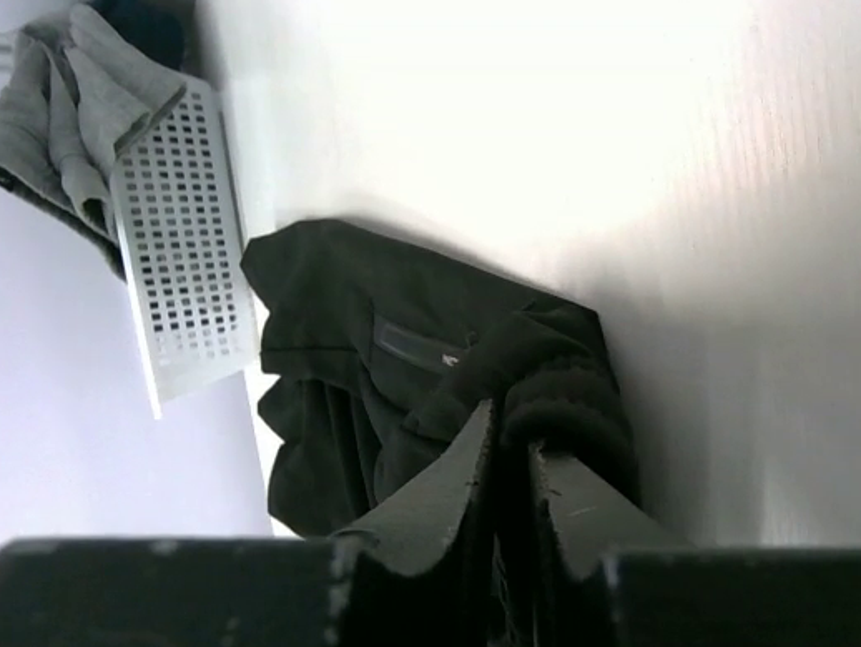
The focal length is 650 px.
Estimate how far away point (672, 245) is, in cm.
17.3
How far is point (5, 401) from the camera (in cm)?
74.1
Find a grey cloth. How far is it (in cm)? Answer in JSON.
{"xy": [83, 93], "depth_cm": 57.0}
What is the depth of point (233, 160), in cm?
61.5
